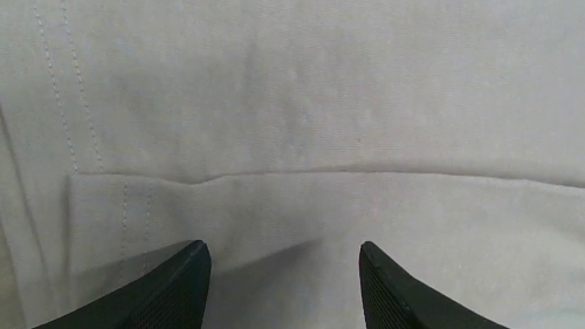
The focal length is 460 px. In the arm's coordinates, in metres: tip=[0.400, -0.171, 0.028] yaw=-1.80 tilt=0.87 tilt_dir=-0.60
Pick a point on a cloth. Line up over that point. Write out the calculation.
Cloth: at (558, 264)
Going straight down, the gripper lands at: (267, 244)
Gap right in the image ~ 0.146 m
Gap up in the image ~ -0.021 m
Image right, in the arm's axes = (cos(yaw), sin(yaw)) = (cos(-1.80), sin(-1.80)) = (-0.227, -0.974)
Image up, in the arm's axes = (-sin(yaw), cos(yaw)) = (0.974, -0.227)
Move = gap right * image right + gap up * image up = 0.146 * (-0.227, -0.974) + (-0.021) * (0.974, -0.227) = (-0.054, -0.137) m
Goal = tip + move = (0.400, -0.171) + (-0.054, -0.137) = (0.346, -0.308) m
Distance to move = sqrt((-0.054)**2 + (-0.137)**2) = 0.147 m
Lined up before moving (within 0.02 m)? 0.147 >= 0.02, so no
